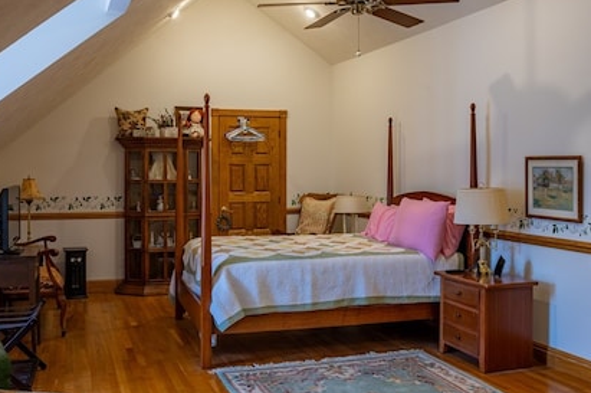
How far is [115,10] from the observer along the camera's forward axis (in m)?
4.29

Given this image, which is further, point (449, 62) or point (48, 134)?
point (48, 134)

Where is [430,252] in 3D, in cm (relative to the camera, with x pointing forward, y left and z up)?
(508, -104, -43)

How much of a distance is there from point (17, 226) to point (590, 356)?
18.8 ft

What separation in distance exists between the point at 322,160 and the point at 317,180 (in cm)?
26

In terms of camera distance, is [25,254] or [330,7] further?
[330,7]

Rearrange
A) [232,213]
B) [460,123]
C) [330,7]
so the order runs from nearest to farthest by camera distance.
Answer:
[460,123] → [330,7] → [232,213]

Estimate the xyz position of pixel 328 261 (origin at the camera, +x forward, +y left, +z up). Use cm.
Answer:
(486, -24, -47)

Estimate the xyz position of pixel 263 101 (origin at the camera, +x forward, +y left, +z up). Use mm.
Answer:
(8027, 382, 1150)

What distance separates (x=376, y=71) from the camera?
23.1ft

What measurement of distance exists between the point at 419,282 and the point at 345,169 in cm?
310

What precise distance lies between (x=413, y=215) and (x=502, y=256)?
773 mm

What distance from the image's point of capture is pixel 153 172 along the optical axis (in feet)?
24.4

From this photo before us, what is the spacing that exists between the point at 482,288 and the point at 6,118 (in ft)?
12.3

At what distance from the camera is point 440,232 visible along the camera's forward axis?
5.10m

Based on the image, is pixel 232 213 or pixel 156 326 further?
pixel 232 213

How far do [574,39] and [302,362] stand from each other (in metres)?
2.83

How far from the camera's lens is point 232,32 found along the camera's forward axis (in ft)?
25.7

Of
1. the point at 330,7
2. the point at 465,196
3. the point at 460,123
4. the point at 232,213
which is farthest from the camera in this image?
the point at 232,213

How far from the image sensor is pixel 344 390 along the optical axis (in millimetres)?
4044

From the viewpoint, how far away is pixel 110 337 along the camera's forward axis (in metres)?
5.36

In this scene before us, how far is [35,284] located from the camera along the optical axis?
16.1 feet

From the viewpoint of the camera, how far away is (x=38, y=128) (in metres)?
7.22
